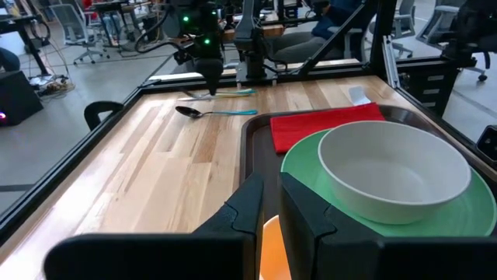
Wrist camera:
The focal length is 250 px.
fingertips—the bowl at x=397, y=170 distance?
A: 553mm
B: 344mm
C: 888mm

B

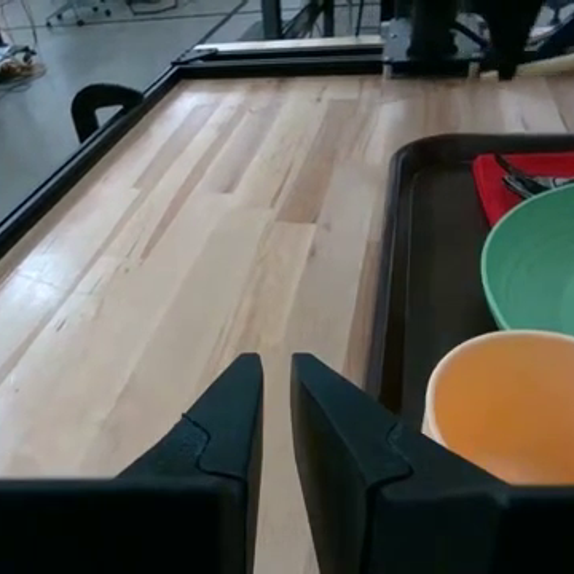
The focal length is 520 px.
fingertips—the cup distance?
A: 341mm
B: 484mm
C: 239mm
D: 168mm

D

